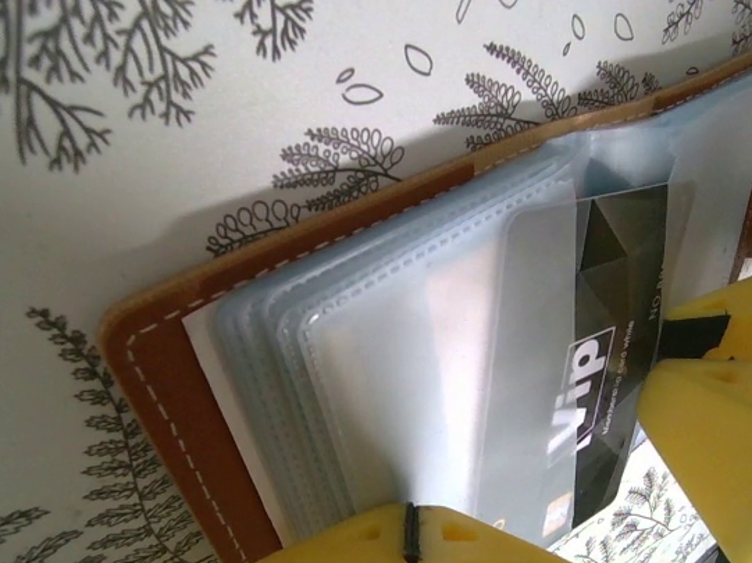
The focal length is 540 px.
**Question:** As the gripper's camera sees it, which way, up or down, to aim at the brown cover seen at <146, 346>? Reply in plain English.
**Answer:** Needs to go up.

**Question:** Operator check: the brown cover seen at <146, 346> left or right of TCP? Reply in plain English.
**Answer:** My answer: left.

